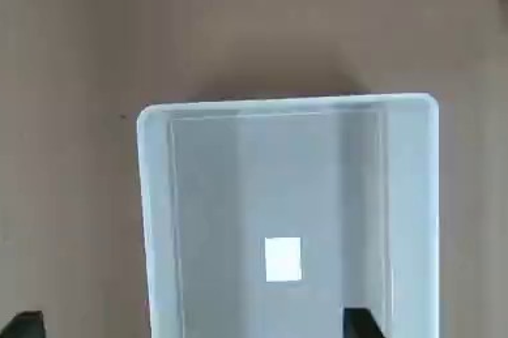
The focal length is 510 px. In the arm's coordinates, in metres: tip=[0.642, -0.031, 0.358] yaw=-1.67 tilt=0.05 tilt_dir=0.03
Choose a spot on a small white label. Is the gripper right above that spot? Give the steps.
Small white label: pixel (281, 249)
Spot straight below the gripper: (221, 168)
Gap right in the picture: about 0.059 m
Gap up in the picture: about -0.084 m
Picture right, in the arm's axes = (cos(yaw), sin(yaw)) = (cos(-1.67), sin(-1.67)) = (-0.099, -0.995)
Picture up, in the arm's axes = (-sin(yaw), cos(yaw)) = (0.995, -0.099)
Move = gap right * picture right + gap up * picture up = 0.059 * (-0.099, -0.995) + (-0.084) * (0.995, -0.099) = (-0.089, -0.050) m
Goal = tip + move = (0.642, -0.031) + (-0.089, -0.050) = (0.553, -0.081) m
Length of the move = sqrt((-0.089)^2 + (-0.050)^2) = 0.102 m
Lined up (within 0.02 m)? 0.102 >= 0.02, so no
